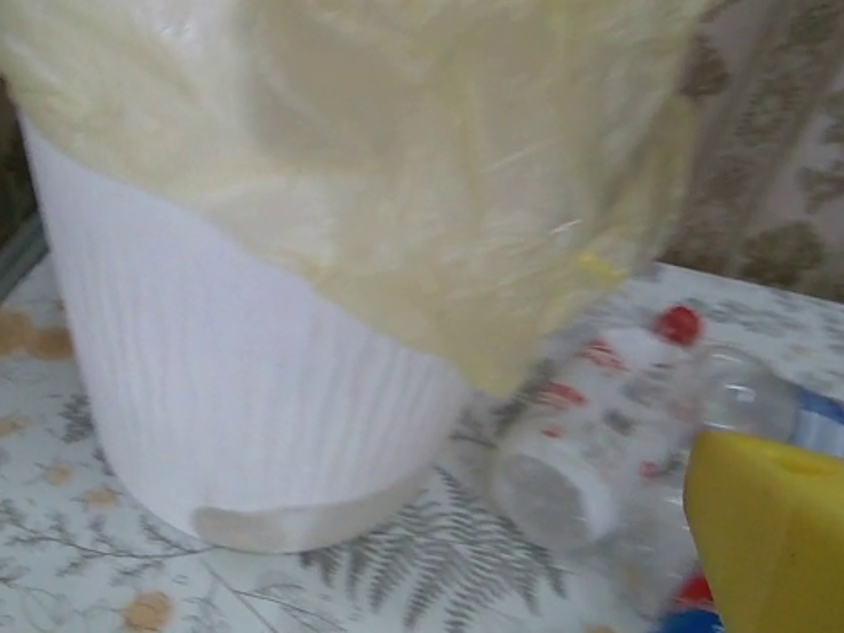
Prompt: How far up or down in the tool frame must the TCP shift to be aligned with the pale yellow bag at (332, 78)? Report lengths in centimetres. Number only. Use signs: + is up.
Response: 2.9

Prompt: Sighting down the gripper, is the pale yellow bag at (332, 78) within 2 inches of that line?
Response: yes

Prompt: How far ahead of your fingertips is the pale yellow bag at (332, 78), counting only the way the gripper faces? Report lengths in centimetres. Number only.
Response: 9.7

